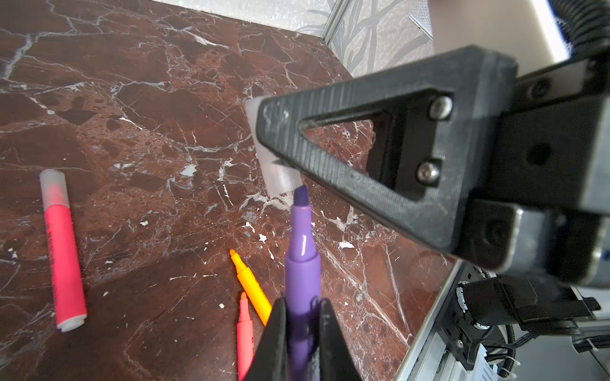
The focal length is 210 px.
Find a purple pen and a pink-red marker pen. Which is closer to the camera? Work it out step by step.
Purple pen: pixel (301, 259), depth: about 7.1 cm
Pink-red marker pen: pixel (68, 295), depth: about 16.5 cm
Comparison: 7.1 < 16.5
Answer: purple pen
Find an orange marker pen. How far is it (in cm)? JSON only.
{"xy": [246, 278], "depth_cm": 23.0}
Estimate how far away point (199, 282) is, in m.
0.218
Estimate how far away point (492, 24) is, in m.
0.087
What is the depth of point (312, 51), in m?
0.630
